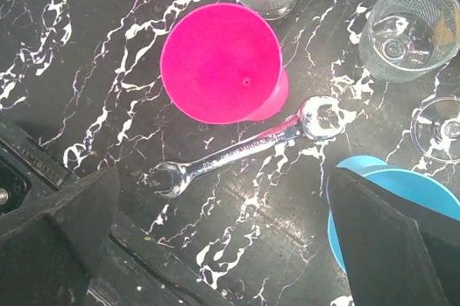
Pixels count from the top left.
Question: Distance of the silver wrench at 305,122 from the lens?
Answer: 15.8 in

